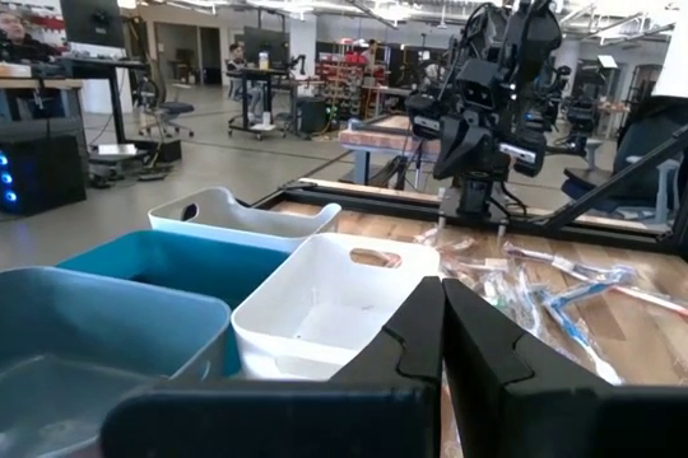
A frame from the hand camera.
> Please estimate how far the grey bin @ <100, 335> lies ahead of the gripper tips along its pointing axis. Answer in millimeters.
approx. 188 millimeters
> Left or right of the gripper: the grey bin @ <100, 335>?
left
